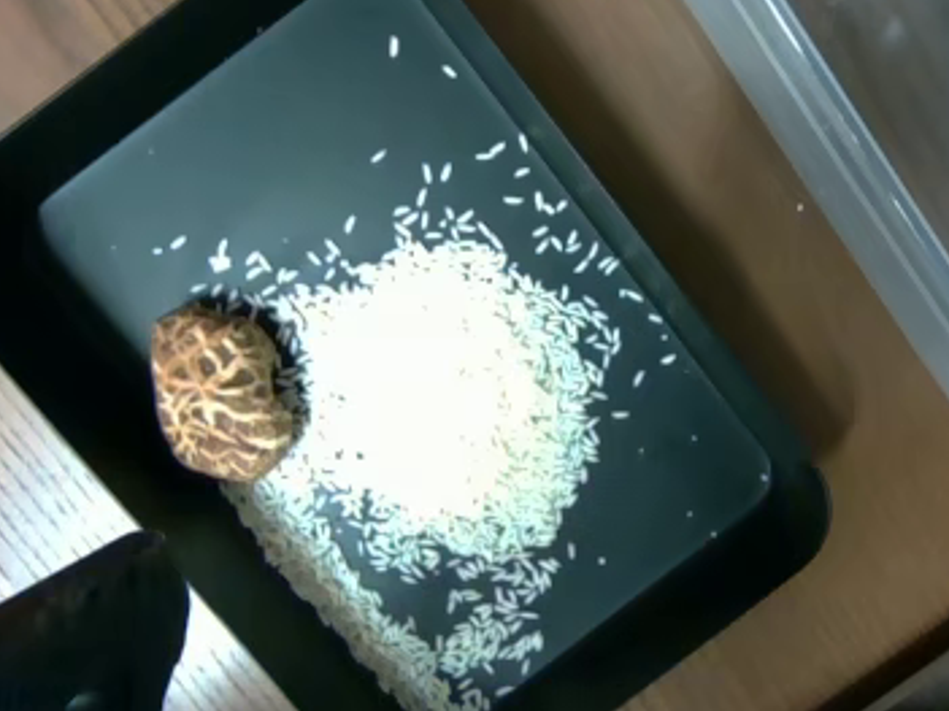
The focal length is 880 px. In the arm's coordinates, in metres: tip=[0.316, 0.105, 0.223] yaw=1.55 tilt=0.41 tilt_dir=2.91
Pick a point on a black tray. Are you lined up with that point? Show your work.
Black tray: at (58, 217)
Going straight down, the gripper lands at: (539, 321)
Offset right in the picture ≈ -0.173 m
Offset up in the picture ≈ 0.036 m
Picture right, in the arm's axes = (cos(yaw), sin(yaw)) = (cos(1.55), sin(1.55)) = (0.021, 1.000)
Picture up, in the arm's axes = (-sin(yaw), cos(yaw)) = (-1.000, 0.021)
Move = offset right × picture right + offset up × picture up = -0.173 × (0.021, 1.000) + 0.036 × (-1.000, 0.021) = (-0.040, -0.172) m
New position = tip + move = (0.316, 0.105) + (-0.040, -0.172) = (0.276, -0.067) m
Length of the move = √((-0.040)² + (-0.172)²) = 0.177 m
Lined up (within 0.02 m)? 0.177 ≥ 0.02, so no
